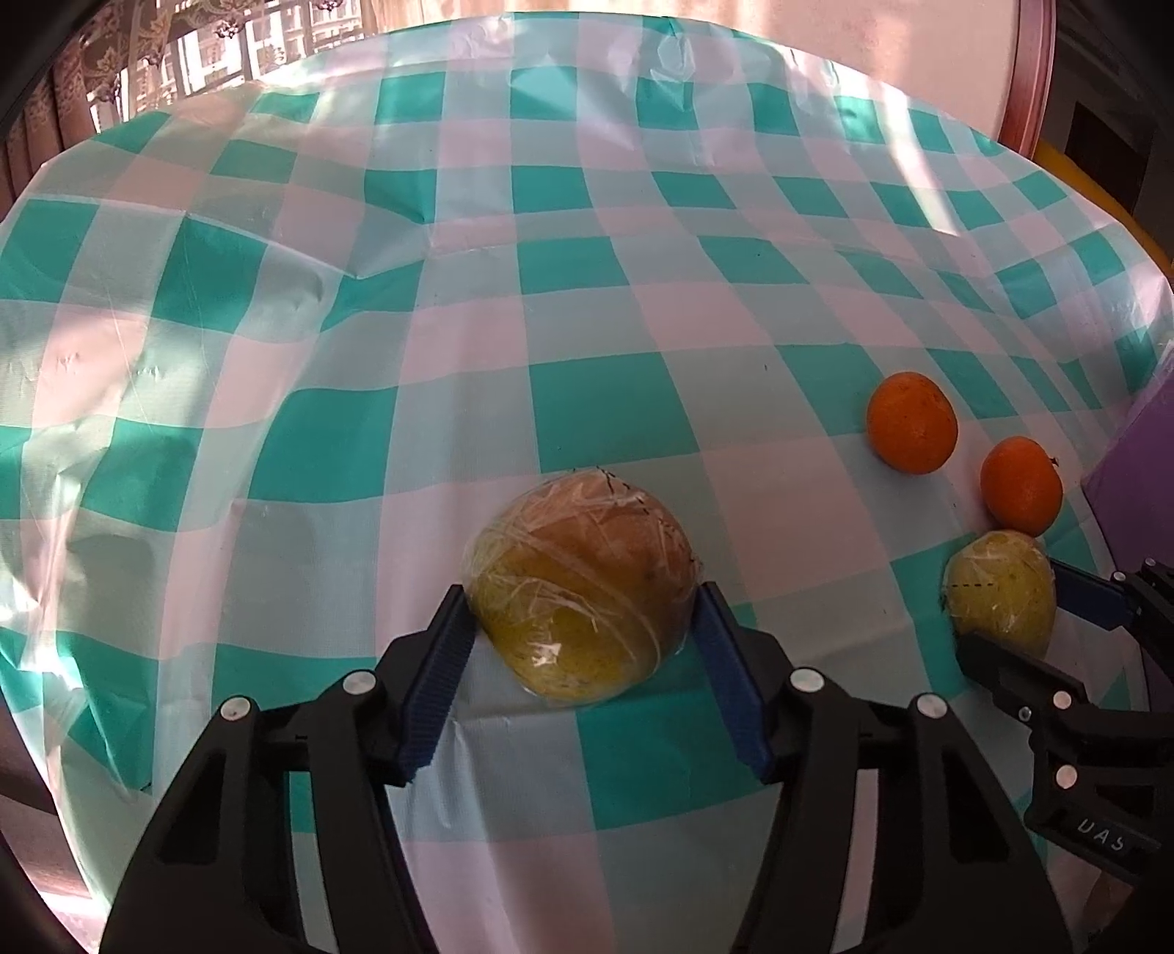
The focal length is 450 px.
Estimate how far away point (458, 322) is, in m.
0.201
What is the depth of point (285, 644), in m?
0.111
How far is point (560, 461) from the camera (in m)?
0.155
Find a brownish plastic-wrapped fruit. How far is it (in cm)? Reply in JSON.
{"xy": [580, 581], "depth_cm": 9.8}
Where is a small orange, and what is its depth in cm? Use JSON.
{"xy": [910, 422], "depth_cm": 13.2}
